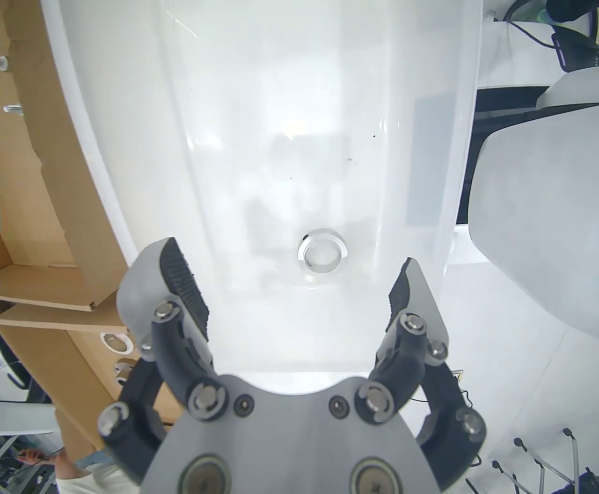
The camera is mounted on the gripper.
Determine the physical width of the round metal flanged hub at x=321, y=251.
0.05 metres
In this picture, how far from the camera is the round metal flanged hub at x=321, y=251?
0.22 metres
